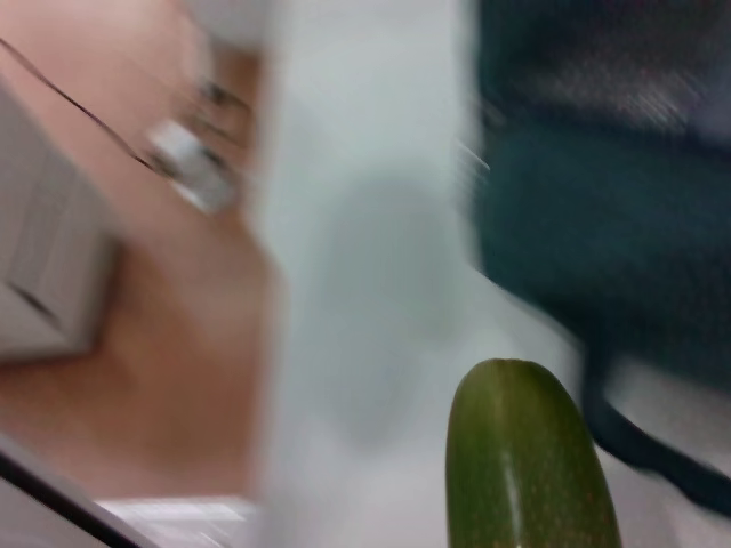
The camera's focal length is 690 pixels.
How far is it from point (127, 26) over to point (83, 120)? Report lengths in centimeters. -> 28.5 cm
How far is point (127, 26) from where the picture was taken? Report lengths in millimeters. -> 1564 mm
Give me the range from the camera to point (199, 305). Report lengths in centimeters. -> 114.5 cm
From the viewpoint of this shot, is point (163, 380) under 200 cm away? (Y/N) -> Y
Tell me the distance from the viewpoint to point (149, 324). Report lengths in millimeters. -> 1142 mm
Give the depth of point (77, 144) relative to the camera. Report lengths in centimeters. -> 138.4 cm
